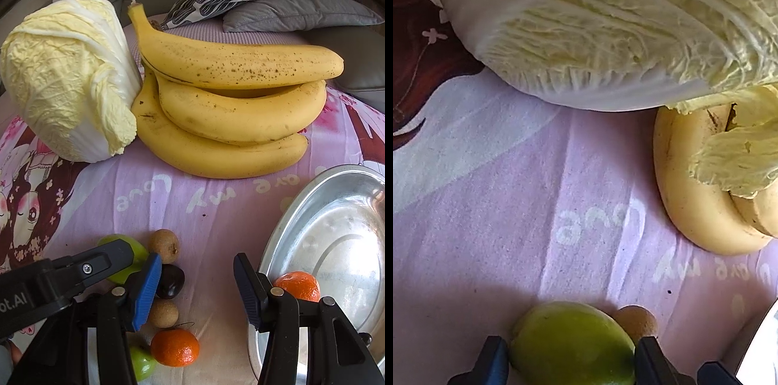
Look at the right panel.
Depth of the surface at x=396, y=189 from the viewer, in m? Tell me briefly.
The surface at x=396, y=189 sits 0.108 m from the camera.
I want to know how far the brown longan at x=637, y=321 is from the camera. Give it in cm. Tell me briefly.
From the viewpoint of this photo, the brown longan at x=637, y=321 is 14.3 cm away.
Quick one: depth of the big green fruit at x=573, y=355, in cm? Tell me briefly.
The depth of the big green fruit at x=573, y=355 is 10.6 cm.
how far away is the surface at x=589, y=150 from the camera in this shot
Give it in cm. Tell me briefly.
Looking through the camera, the surface at x=589, y=150 is about 16.1 cm away.
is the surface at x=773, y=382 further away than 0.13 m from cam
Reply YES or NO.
YES
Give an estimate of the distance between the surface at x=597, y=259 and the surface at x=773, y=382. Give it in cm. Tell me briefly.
Measured in 3D, the distance from the surface at x=597, y=259 to the surface at x=773, y=382 is 25.7 cm.
